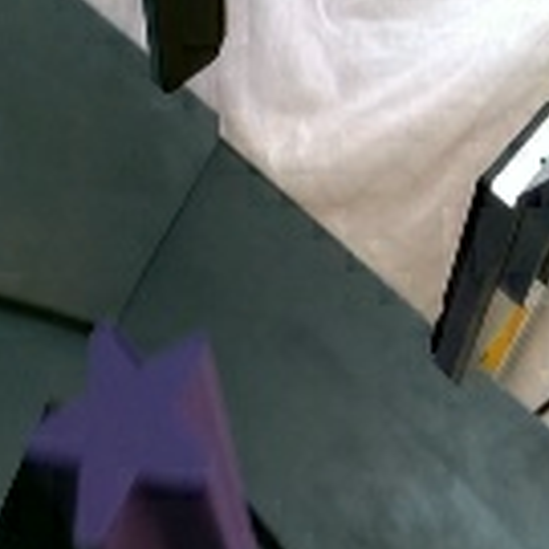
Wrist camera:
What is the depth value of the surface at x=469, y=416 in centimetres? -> 46.1 cm.
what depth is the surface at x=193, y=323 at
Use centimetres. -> 51.2 cm.
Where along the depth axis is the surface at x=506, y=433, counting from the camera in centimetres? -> 45.4 cm.
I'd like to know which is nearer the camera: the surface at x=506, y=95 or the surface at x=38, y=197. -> The surface at x=38, y=197.
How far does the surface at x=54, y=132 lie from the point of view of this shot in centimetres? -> 47.9 cm.
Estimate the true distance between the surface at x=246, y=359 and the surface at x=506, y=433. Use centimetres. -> 19.5 cm.
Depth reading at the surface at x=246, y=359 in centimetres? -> 49.0 cm.
